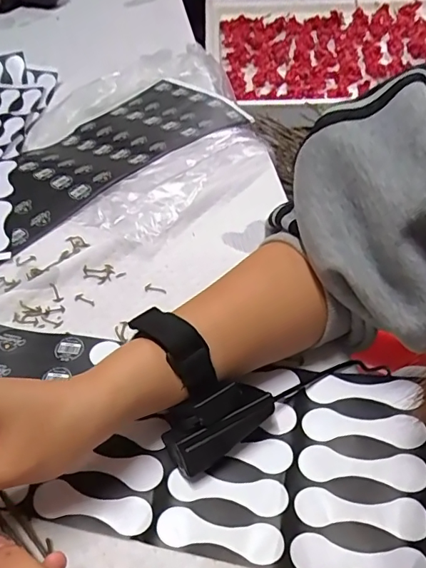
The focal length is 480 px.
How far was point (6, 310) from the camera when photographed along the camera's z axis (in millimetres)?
383

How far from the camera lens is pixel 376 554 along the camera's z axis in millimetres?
252

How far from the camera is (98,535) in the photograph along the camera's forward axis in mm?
255

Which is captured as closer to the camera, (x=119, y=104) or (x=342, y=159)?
(x=342, y=159)

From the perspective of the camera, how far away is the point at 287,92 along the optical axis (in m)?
1.048

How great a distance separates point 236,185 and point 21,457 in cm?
35.7

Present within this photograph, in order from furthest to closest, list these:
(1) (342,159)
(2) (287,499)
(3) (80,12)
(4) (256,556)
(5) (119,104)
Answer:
(3) (80,12), (5) (119,104), (1) (342,159), (2) (287,499), (4) (256,556)

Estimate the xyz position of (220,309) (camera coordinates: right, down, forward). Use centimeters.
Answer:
(0.4, 1.9, 31.1)

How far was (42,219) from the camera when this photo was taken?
1.518 feet

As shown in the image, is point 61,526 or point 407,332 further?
point 407,332

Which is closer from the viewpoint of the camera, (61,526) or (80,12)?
(61,526)

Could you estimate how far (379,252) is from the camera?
29.8 centimetres

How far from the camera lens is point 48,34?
906 millimetres

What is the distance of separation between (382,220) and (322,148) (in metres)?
0.059

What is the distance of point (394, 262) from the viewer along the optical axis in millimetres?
292

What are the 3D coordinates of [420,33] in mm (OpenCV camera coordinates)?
(423, -492, 1206)

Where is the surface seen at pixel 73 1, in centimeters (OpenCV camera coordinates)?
(-25.1, -47.3, 96.6)

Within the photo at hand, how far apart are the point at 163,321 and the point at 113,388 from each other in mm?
57

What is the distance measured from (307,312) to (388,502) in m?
0.127

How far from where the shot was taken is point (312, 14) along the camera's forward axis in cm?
123.8

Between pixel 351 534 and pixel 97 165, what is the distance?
42.6cm

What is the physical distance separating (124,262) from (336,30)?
0.975 meters

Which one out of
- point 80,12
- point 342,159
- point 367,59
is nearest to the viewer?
point 342,159
